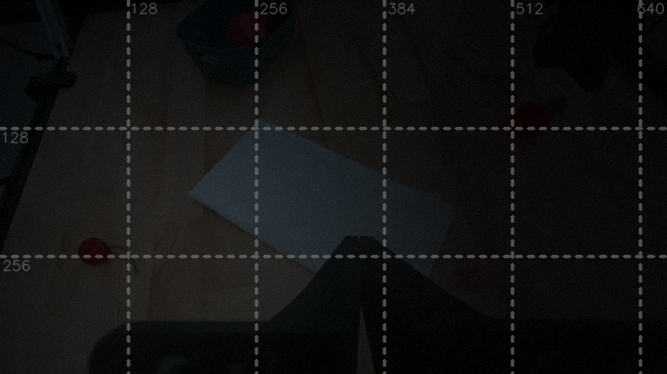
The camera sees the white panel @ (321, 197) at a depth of 13.1 inches.
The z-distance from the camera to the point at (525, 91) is 16.0 inches.
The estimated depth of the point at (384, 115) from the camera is 15.5 inches.
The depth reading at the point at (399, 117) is 15.4 inches.
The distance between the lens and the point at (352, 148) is 14.5 inches.
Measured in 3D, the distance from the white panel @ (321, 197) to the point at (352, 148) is 2.8 inches.
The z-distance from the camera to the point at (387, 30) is 18.9 inches.
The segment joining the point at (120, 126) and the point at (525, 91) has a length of 19.3 inches.
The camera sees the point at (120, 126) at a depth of 16.0 inches.
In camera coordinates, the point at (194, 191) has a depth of 13.5 inches.
